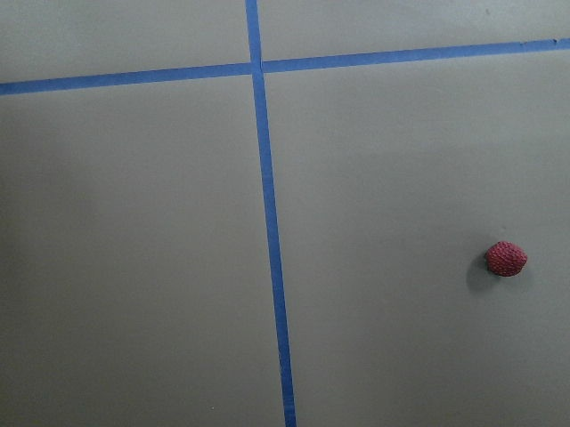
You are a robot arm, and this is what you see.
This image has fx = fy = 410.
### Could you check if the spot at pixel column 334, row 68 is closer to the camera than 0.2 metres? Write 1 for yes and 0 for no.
0

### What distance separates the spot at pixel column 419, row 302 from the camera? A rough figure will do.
0.37 metres

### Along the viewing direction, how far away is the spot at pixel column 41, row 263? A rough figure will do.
0.35 metres

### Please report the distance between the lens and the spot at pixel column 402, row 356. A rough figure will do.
0.37 metres

